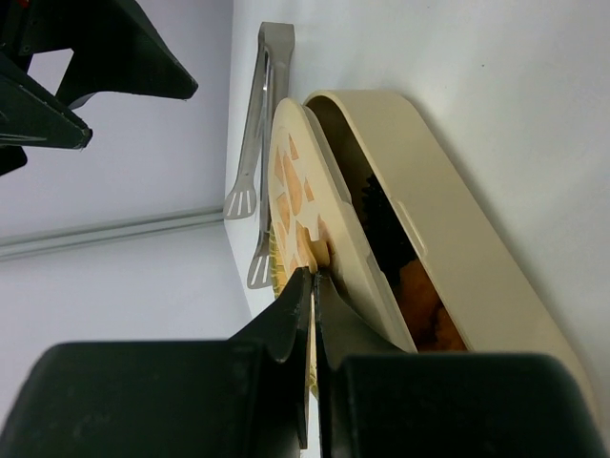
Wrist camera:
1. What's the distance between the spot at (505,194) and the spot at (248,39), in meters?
0.358
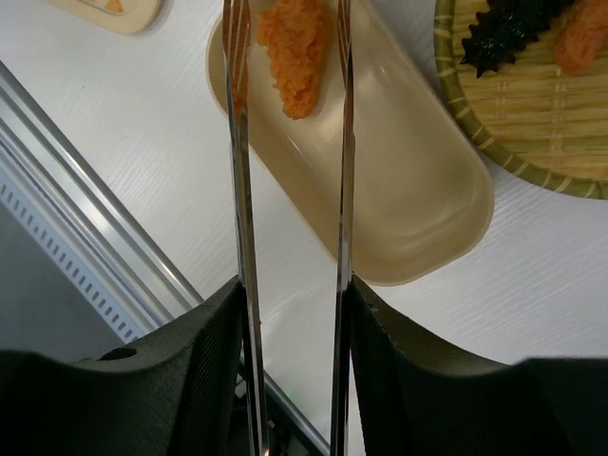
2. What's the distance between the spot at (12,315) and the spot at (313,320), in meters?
0.435
